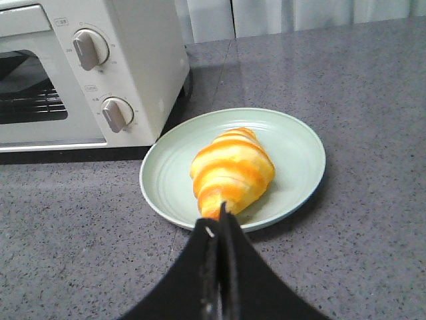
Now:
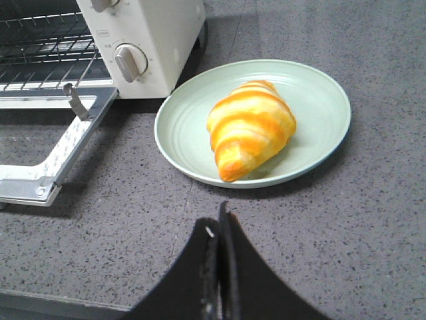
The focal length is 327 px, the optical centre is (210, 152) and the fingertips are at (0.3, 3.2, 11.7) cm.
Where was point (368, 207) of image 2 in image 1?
[346, 250]
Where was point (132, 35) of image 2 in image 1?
[118, 89]
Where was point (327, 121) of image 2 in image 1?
[304, 165]
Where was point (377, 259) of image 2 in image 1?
[356, 302]
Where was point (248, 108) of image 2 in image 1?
[229, 156]
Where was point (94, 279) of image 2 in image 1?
out of view
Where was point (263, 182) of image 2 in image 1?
[245, 228]
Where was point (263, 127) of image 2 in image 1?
[243, 174]
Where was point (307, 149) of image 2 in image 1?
[287, 193]
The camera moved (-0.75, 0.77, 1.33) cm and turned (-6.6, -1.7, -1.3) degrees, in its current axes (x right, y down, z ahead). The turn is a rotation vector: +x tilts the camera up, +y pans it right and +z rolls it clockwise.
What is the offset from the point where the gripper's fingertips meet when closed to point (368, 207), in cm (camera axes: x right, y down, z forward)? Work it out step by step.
In image 1: (346, 250)
Lens distortion: small
Without the rotation = (346, 250) rotated by (6.6, 1.7, 1.3) degrees = (352, 214)
Parallax in x = 352 - 368 = -16 px
Pixels from centre = 352 - 210 = 142 px
Depth = (focal length * move right - pixels from centre * move ahead) / parallax = (327 * (-0.75) - 142 * 1.33) / (-16) = (-245.25 - 188.86) / (-16) = -434.11 / (-16) = 27.1 cm
Right of the camera ~ 12.9 cm
Down from the camera ~ 4.5 cm
From the fingertips = (right, down, depth) - fingertips = (12.9, 4.5, 27.1) - (0.3, 3.2, 11.7) = (12.6, 1.3, 15.4) cm
Is that point where the fingertips would close? no
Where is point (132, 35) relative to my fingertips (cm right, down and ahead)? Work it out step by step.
In image 1: (118, 89)
Lens distortion: small, but the point shifts too little to triangulate reliably
Estimated depth ~ 32.7 cm
Right of the camera ~ -7.8 cm
Down from the camera ~ -11.5 cm
From the fingertips = (right, down, depth) - fingertips = (-7.8, -11.5, 32.7) - (0.3, 3.2, 11.7) = (-8.1, -14.7, 21.0) cm
Is that point where the fingertips would close? no
